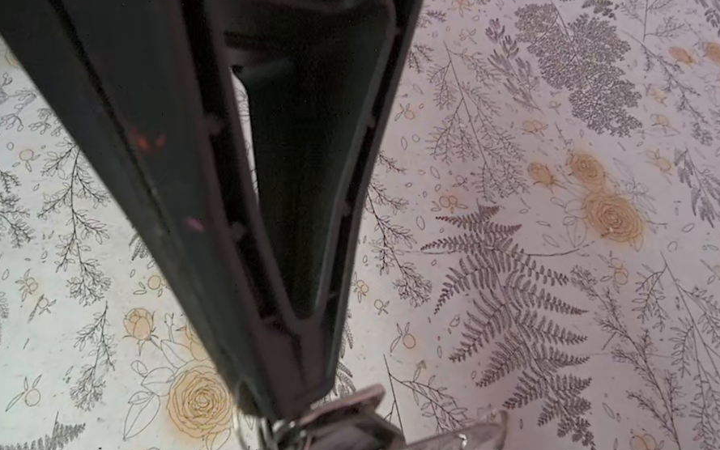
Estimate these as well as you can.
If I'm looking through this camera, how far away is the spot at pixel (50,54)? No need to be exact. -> 3in or so.
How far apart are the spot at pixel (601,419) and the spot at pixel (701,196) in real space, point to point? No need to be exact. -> The distance is about 8in.
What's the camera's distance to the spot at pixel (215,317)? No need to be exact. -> It's roughly 3in from the lens.
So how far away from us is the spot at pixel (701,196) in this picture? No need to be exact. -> The camera is 18in from the spot at pixel (701,196).
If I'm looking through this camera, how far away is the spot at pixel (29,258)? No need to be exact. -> It's roughly 12in from the lens.
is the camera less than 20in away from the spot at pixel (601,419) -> Yes
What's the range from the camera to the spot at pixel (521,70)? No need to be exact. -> 19in or so.
